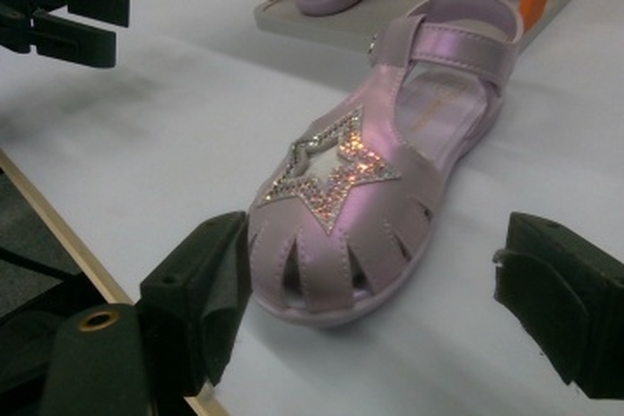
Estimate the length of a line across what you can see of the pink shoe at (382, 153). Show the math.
True size ≈ 5.5 cm
Endpoints: (322, 118), (443, 190)
Size in the image = √((443 - 322)² + (190 - 118)²) = 141 px
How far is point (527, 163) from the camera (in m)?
0.184
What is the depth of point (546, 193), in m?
0.171
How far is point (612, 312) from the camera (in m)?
0.065
